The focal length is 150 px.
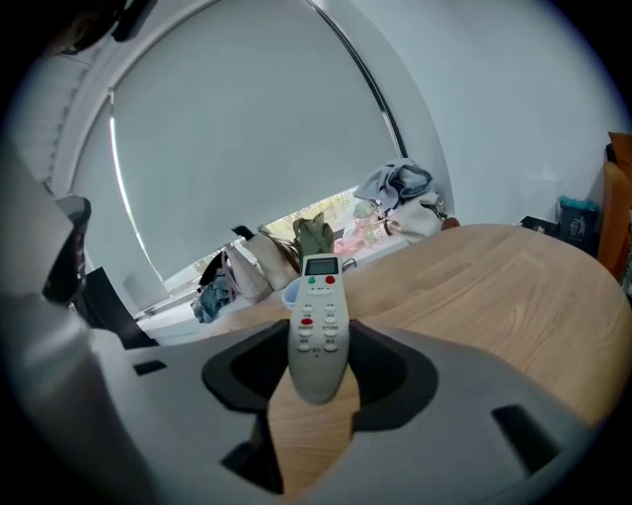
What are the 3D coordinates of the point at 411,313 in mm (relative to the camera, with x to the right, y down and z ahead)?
(145, 103, 198)

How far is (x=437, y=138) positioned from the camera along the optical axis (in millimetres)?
410

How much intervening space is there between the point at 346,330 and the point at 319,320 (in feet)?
0.064

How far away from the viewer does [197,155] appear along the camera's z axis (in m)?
0.573

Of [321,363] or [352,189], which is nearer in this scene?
[321,363]

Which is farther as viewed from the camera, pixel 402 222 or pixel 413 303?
pixel 402 222

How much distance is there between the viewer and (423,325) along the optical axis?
0.171m

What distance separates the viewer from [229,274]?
0.650m

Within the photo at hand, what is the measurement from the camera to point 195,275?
1.088 metres

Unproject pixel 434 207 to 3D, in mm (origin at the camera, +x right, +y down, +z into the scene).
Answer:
(455, -155, 481)

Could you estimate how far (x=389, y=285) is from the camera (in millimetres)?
272

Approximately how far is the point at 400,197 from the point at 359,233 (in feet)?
0.722

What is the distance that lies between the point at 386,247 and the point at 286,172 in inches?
22.06

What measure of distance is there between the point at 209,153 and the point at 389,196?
34.61 inches

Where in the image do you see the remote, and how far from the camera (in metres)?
(316, 330), 0.090 metres

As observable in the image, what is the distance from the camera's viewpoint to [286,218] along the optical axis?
29.30 inches

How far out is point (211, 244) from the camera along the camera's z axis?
0.737 m

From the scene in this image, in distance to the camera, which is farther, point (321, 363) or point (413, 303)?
point (413, 303)
